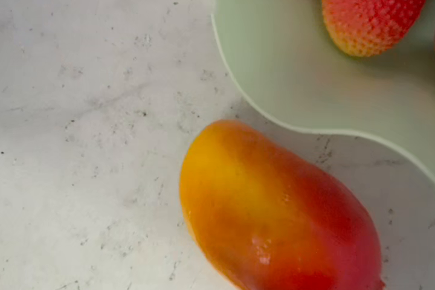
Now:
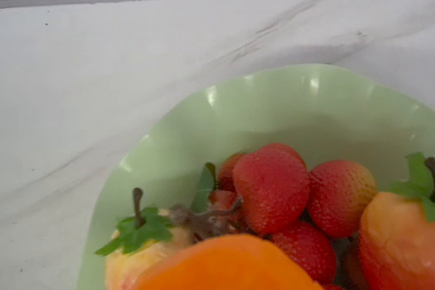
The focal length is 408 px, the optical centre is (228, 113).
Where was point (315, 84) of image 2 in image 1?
out of view
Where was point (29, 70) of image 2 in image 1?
out of view
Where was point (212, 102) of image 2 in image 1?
out of view
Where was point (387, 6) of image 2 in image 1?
out of view
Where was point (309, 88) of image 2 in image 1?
out of view
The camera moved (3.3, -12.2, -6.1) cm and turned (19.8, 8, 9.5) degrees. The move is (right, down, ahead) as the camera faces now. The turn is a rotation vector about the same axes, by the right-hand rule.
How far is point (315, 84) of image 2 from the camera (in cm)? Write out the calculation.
Same point in image 1: out of view, so can't triangulate
Estimated depth ≈ 25.7 cm
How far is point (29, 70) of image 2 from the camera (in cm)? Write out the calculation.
Same point in image 1: out of view, so can't triangulate
Estimated depth ≈ 40.7 cm
